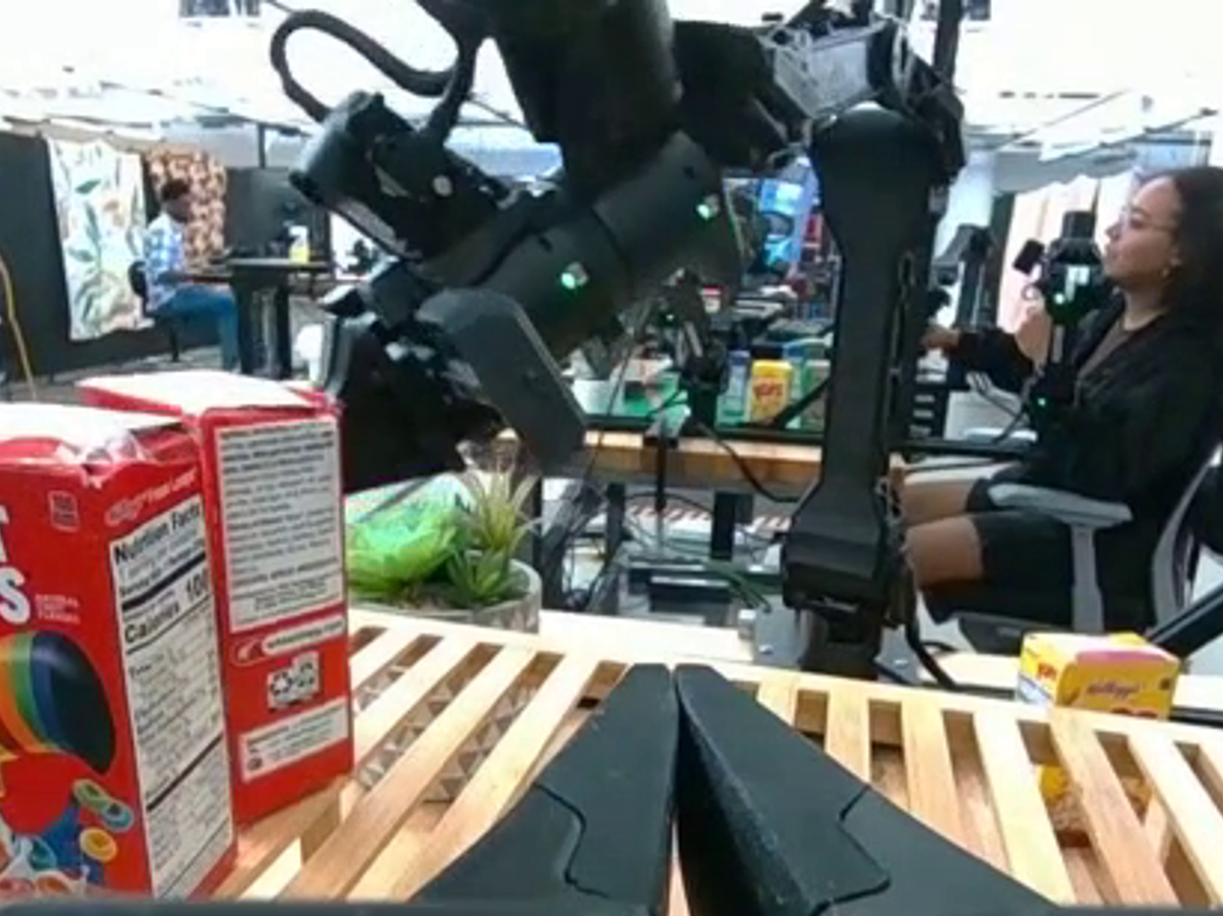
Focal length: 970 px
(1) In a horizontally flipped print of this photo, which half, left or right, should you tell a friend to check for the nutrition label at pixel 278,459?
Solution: Right
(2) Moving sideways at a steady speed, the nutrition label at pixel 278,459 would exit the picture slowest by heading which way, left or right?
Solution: Right
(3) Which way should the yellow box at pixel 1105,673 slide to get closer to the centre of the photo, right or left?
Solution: Left
